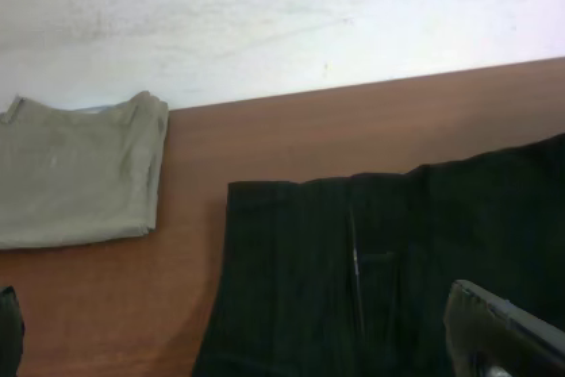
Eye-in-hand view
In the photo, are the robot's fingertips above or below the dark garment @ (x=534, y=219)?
below
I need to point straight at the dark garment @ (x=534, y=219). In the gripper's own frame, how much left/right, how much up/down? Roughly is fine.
right: 24 centimetres / down: 13 centimetres
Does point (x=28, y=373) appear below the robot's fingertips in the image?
yes
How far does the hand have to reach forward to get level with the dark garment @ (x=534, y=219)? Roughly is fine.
21 centimetres
